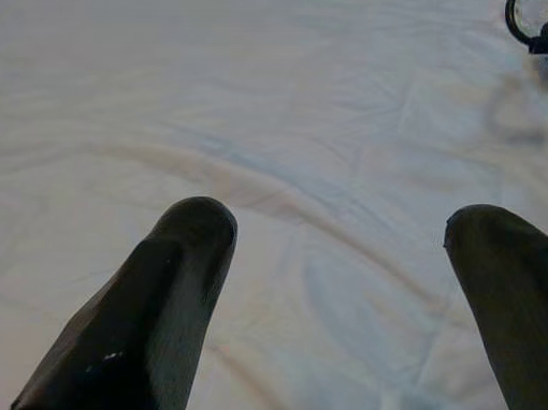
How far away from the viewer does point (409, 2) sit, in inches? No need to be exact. 20 in
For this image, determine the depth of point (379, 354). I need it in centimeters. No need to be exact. 29 cm
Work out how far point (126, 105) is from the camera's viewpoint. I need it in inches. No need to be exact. 19 in
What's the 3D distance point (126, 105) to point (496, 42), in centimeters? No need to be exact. 40 cm
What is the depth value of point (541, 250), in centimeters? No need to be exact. 7 cm
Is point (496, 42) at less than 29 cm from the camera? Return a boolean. false
